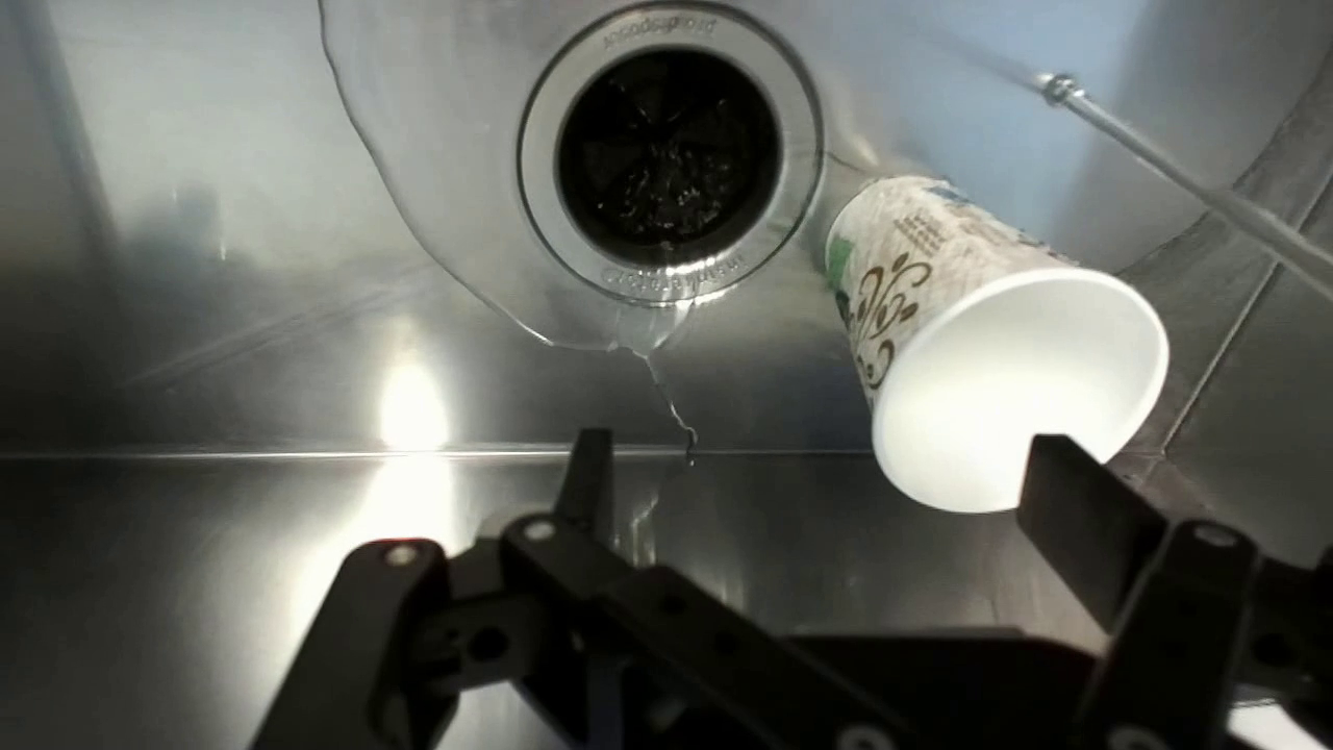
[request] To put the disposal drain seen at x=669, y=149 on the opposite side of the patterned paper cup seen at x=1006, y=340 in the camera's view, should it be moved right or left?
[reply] right
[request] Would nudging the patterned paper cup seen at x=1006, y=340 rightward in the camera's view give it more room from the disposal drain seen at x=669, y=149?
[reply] yes
